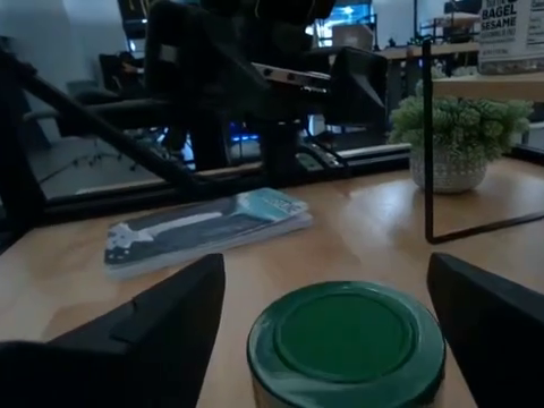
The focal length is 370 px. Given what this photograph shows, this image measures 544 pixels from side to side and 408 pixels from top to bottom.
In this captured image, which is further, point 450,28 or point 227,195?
point 450,28

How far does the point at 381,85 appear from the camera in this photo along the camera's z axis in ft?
0.937

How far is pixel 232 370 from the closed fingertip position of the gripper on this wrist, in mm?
144

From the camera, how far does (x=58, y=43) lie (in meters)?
3.760

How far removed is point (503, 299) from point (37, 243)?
0.514 meters

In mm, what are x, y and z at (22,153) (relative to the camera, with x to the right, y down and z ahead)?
(-327, -66, 494)

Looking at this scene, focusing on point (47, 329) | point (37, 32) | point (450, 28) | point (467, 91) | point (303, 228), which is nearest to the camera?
point (467, 91)

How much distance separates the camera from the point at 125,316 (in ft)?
0.222

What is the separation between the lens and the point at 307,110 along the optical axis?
0.281 meters

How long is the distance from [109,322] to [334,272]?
0.852ft

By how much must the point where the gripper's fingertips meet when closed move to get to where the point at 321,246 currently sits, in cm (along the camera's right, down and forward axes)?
(3.2, 2.3, 25.0)

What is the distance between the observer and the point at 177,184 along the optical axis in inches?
20.92

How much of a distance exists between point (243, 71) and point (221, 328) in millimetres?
172

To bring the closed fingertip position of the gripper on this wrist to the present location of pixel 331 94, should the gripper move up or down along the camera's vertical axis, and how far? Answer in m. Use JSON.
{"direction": "up", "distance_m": 0.101}

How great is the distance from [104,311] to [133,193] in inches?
11.24

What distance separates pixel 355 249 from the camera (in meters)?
0.344

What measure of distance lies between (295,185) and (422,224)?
220 mm

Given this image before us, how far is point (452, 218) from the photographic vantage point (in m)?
0.381

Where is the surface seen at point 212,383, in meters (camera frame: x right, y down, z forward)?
(-0.034, 0.104, 0.214)

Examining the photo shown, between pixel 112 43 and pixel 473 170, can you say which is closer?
pixel 473 170

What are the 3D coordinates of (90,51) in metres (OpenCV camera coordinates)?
(-1.866, -1.567, 3.854)

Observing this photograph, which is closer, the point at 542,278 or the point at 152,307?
the point at 152,307

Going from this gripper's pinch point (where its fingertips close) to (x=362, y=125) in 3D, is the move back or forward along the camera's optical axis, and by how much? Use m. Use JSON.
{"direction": "forward", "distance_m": 0.141}

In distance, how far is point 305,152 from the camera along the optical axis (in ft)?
1.920

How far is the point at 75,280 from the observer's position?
35.9 cm

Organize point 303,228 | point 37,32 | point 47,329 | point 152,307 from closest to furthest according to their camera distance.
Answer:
point 152,307
point 47,329
point 303,228
point 37,32

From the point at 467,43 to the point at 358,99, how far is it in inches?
98.58
